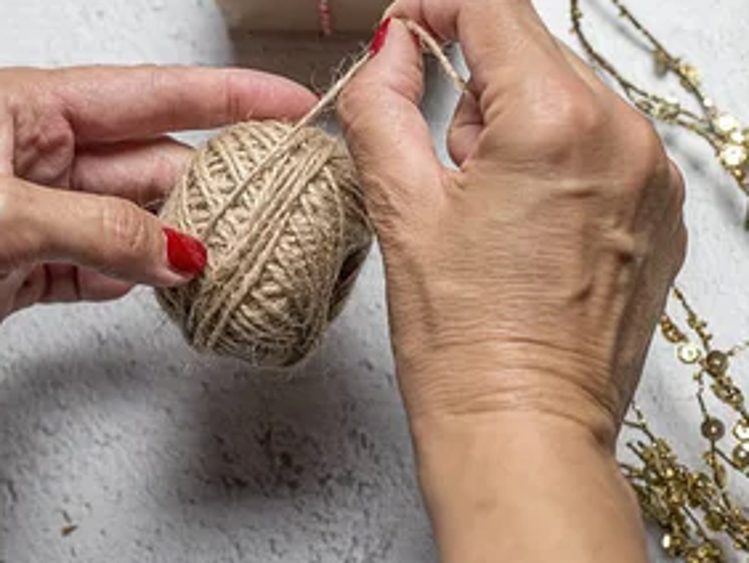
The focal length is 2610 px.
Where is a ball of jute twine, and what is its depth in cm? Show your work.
Location: (272, 235)
Edges: (224, 354), (407, 25)
Size in pixels = sqrt((407 - 224)^2 + (354 - 25)^2) = 376 px
Physical size ≈ 10.7 cm
Depth = focal length * physical size / size in pixels = 2610 * 10.7 / 376 = 74.3 cm
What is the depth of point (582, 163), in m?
0.69
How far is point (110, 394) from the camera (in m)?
0.85
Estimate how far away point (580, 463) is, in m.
0.69
